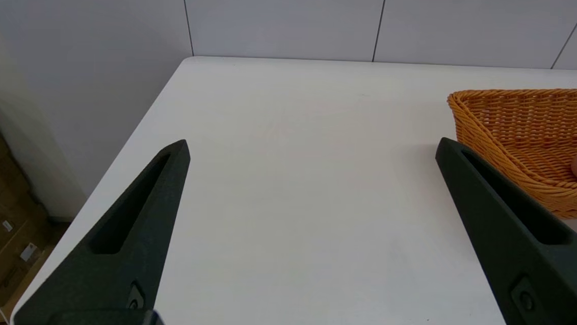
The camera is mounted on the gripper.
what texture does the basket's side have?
a woven, wicker-like texture
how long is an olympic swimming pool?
50 metres
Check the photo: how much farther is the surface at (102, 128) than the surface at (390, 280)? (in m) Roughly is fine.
0.60
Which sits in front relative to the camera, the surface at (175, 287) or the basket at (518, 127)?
surface at (175, 287)
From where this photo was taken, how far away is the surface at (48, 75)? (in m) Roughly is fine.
0.82
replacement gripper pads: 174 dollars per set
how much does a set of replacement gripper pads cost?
a set costs 174 dollars.
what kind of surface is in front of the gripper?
it's a plain, smooth white tabletop.
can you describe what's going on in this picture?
a gripper with two dark jaws is held open over a mostly empty white table. a brown woven basket sits at the right edge, partly cut off, and there are light grey panels behind the table. some cardboard boxes can be seen down at the lower left.
